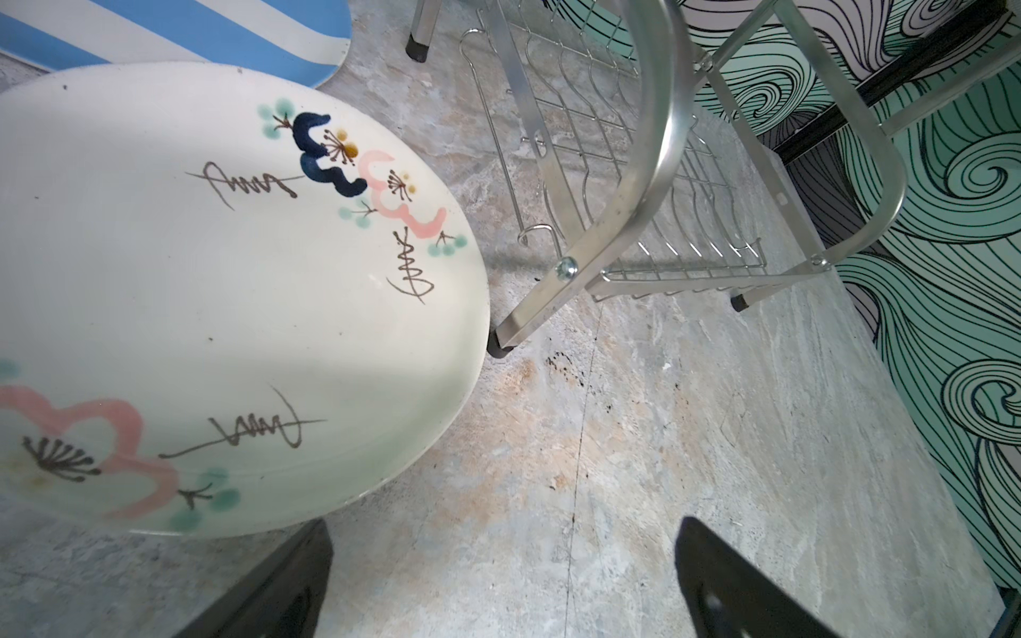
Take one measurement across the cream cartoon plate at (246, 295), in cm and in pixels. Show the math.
Real size ~ 19.4 cm
Opposite edges: (244, 70), (244, 532)
Size in pixels = 532 - 70 = 462 px
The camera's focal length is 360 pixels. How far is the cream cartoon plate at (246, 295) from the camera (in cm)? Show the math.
Depth = focal length * real size / size in pixels = 360 * 19.4 / 462 = 15.1 cm
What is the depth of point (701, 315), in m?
0.35
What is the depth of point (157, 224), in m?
0.15
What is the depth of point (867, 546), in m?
0.34
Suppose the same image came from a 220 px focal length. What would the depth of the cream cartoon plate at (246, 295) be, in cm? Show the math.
Depth = focal length * real size / size in pixels = 220 * 19.4 / 462 = 9.2 cm
